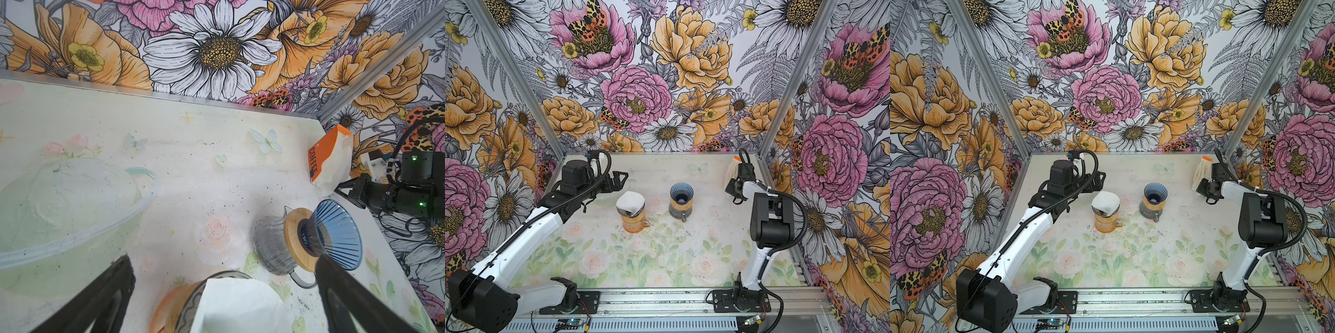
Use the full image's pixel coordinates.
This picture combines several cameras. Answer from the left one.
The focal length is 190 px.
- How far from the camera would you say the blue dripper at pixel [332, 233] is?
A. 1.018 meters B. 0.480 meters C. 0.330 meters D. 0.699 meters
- C. 0.330 meters
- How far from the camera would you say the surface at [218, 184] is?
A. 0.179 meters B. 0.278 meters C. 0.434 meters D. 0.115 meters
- C. 0.434 meters
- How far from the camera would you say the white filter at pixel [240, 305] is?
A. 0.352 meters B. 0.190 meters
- B. 0.190 meters
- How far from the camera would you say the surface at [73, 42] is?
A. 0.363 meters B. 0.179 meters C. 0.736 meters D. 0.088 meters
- A. 0.363 meters
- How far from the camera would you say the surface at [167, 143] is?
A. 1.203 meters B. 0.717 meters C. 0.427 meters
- C. 0.427 meters
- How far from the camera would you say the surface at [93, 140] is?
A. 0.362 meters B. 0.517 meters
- A. 0.362 meters
